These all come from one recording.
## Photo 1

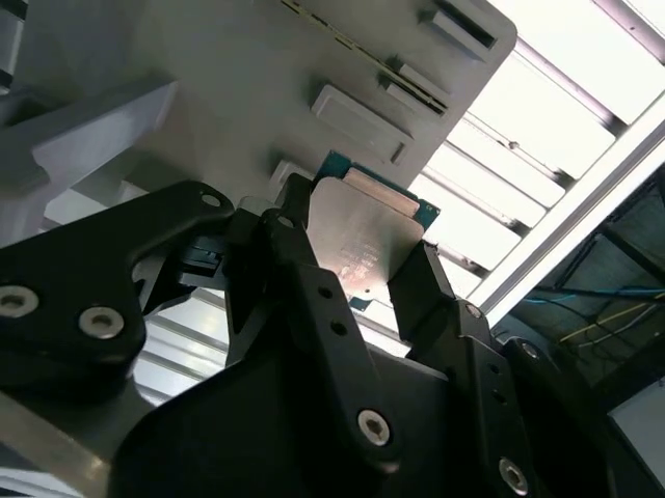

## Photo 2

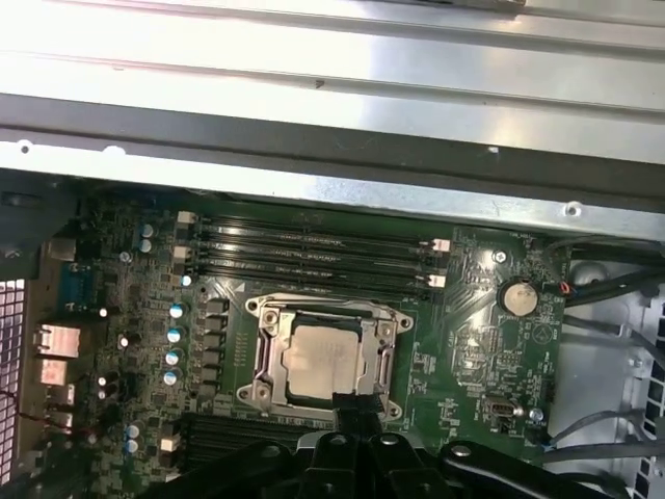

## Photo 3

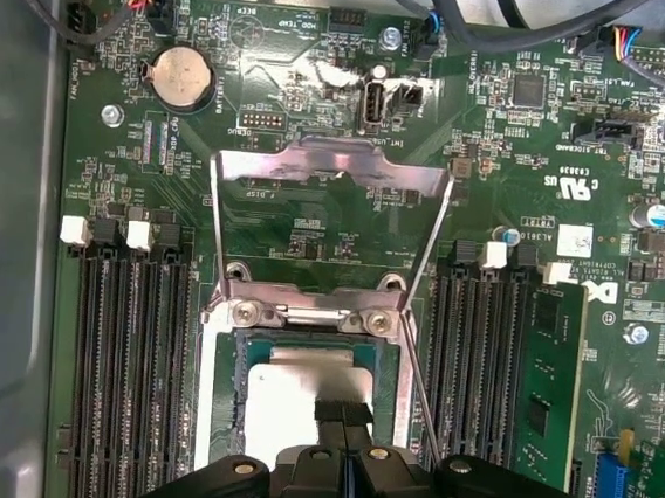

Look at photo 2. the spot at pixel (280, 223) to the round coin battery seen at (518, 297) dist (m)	0.152
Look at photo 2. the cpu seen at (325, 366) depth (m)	0.249
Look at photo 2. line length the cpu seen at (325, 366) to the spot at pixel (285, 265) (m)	0.066
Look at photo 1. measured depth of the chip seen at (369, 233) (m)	0.142
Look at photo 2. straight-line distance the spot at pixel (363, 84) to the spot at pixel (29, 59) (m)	0.221
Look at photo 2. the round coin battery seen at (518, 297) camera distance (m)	0.247
